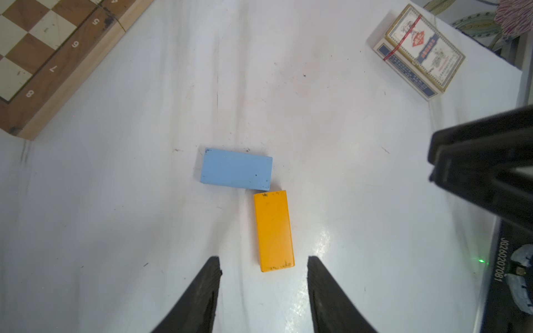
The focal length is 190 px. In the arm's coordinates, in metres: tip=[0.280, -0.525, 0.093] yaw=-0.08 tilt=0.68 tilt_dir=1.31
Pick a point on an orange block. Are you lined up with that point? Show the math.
Orange block: at (273, 231)
Spot straight below the gripper: (252, 239)
Error right in the image ~ 0.016 m
Error up in the image ~ 0.007 m
Image right, in the arm's axes = (cos(yaw), sin(yaw)) = (cos(-0.08), sin(-0.08)) = (0.997, -0.080)
Image up, in the arm's axes = (-sin(yaw), cos(yaw)) = (0.080, 0.997)
Move = error right * image right + error up * image up = 0.016 * (0.997, -0.080) + 0.007 * (0.080, 0.997) = (0.017, 0.006) m
Goal = tip + move = (0.280, -0.525) + (0.017, 0.006) = (0.297, -0.519) m
Distance to move = sqrt(0.017**2 + 0.006**2) = 0.018 m
Lined up (within 0.02 m)? 0.018 < 0.02, so yes
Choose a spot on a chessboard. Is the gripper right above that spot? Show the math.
Chessboard: at (42, 58)
Spot straight below the gripper: (252, 239)
Error right in the image ~ -0.174 m
Error up in the image ~ 0.139 m
Image right, in the arm's axes = (cos(yaw), sin(yaw)) = (cos(-0.08), sin(-0.08)) = (0.997, -0.080)
Image up, in the arm's axes = (-sin(yaw), cos(yaw)) = (0.080, 0.997)
Move = error right * image right + error up * image up = -0.174 * (0.997, -0.080) + 0.139 * (0.080, 0.997) = (-0.162, 0.153) m
Goal = tip + move = (0.280, -0.525) + (-0.162, 0.153) = (0.118, -0.372) m
Distance to move = sqrt((-0.162)**2 + 0.153**2) = 0.223 m
Lined up (within 0.02 m)? 0.223 >= 0.02, so no
